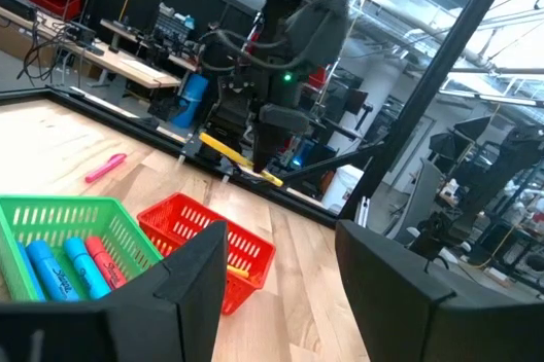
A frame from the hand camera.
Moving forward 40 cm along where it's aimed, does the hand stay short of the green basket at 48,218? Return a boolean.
False
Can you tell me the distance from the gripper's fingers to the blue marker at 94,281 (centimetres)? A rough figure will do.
About 25 cm
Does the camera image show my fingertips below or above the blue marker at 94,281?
Above
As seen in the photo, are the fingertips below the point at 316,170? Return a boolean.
True
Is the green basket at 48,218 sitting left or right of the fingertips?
Left
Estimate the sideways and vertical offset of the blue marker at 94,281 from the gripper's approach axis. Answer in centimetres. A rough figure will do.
Left 15 cm, down 13 cm
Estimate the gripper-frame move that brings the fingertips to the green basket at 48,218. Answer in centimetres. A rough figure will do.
Left 20 cm, down 9 cm, forward 18 cm
